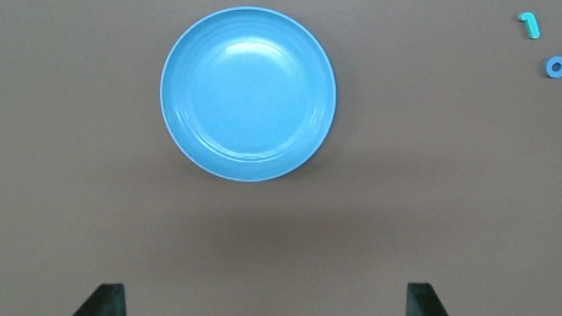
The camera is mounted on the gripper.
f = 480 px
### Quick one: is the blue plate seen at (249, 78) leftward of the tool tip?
Yes.

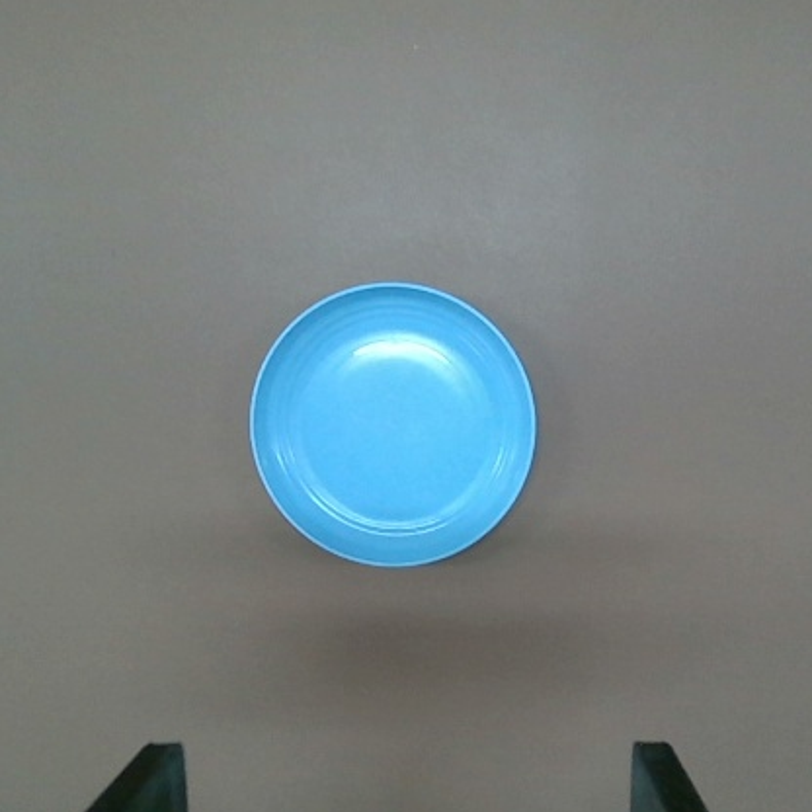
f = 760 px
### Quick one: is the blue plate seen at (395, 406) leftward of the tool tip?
Yes.

